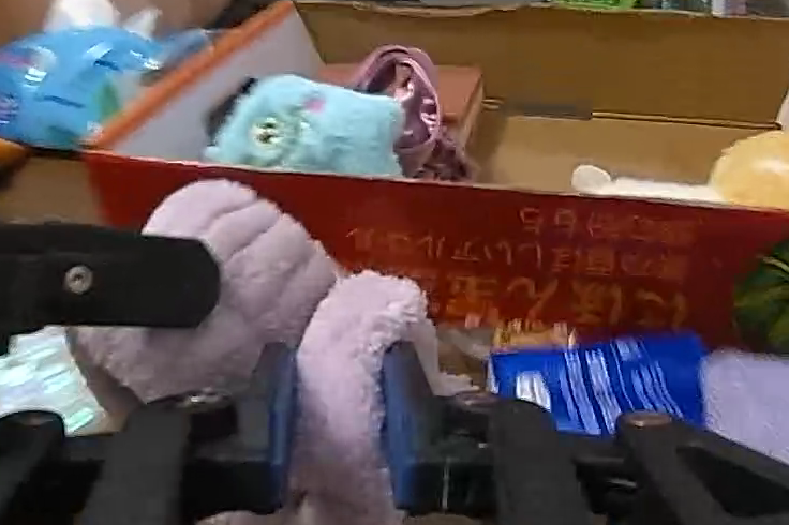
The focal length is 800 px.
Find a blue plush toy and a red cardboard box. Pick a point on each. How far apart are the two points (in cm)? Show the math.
Blue plush toy: at (284, 123), depth ≈ 34.3 cm
Red cardboard box: at (648, 94), depth ≈ 44.7 cm
Offset in the image plane ≈ 20.8 cm
Depth offset = 44.7 − 34.3 = 10.4 cm
Total distance = √(offset in the image plane² + depth offset²) = √(20.8² + 10.4²) = 23.3 cm
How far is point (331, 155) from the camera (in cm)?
33.6
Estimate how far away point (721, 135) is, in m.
0.426
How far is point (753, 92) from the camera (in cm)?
42.2
